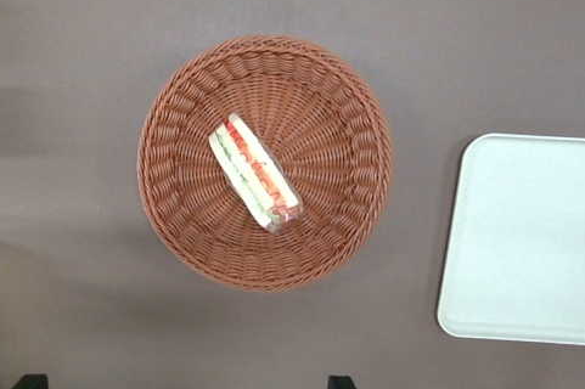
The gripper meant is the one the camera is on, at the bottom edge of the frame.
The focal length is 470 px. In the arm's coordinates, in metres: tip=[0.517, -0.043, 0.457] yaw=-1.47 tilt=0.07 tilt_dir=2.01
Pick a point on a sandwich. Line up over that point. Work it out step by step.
Sandwich: at (254, 173)
Spot straight below the gripper: (239, 205)
Gap right in the picture ≈ 0.021 m
Gap up in the picture ≈ 0.047 m
Picture right, in the arm's axes = (cos(yaw), sin(yaw)) = (cos(-1.47), sin(-1.47)) = (0.101, -0.995)
Picture up, in the arm's axes = (-sin(yaw), cos(yaw)) = (0.995, 0.101)
Move = gap right · picture right + gap up · picture up = 0.021 · (0.101, -0.995) + 0.047 · (0.995, 0.101) = (0.049, -0.016) m
Target = tip + move = (0.517, -0.043) + (0.049, -0.016) = (0.566, -0.059) m
Length of the move = √(0.049² + (-0.016)²) = 0.052 m
Lined up to begin with (within 0.02 m)? 0.052 ≥ 0.02, so no
